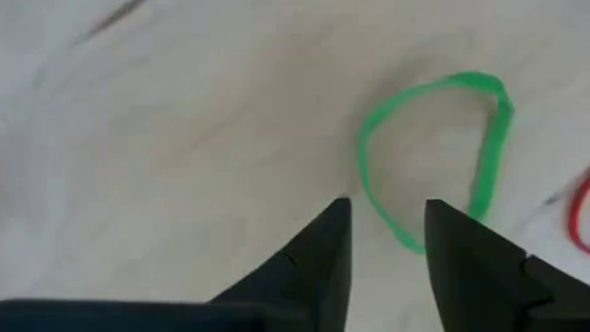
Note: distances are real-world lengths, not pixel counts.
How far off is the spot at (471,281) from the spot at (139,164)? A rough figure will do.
It's about 105 millimetres.
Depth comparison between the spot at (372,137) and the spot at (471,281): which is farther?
It would be the spot at (372,137).
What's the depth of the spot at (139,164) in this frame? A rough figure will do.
136 millimetres or so.
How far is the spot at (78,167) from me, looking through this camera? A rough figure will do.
The camera is 136 millimetres from the spot at (78,167).
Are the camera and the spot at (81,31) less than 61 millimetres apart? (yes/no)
No
